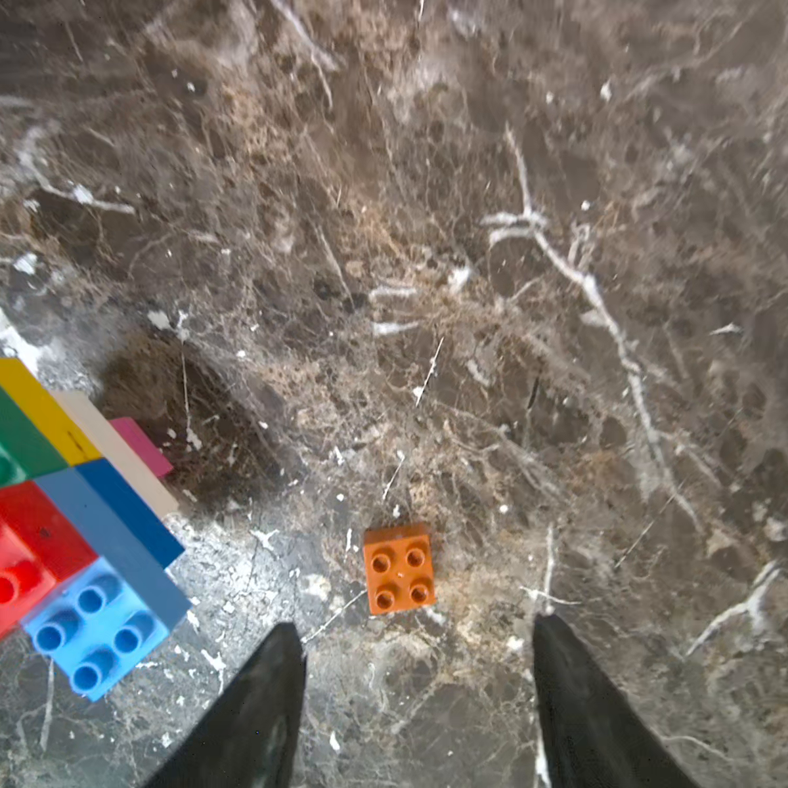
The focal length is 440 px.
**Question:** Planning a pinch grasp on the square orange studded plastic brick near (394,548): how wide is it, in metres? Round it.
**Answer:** 0.03 metres

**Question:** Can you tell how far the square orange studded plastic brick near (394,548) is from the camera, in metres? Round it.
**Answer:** 0.21 metres

